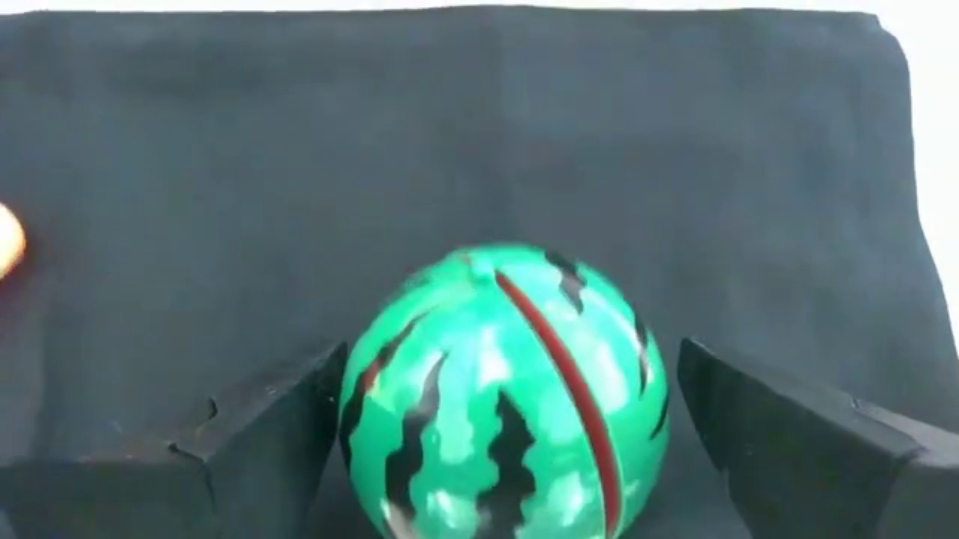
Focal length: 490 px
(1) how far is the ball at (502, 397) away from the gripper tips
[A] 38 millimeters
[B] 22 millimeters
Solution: A
